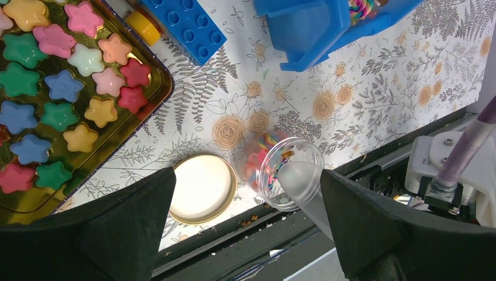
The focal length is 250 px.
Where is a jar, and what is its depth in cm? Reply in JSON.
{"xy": [274, 148], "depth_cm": 26.8}
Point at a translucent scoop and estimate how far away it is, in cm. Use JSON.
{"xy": [298, 175], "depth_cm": 28.6}
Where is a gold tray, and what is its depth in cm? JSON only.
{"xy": [26, 205], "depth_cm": 20.5}
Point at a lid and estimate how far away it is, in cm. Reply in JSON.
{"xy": [205, 175], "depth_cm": 28.8}
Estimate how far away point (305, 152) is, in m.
0.288
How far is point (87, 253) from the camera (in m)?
0.070
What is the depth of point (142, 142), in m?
0.246
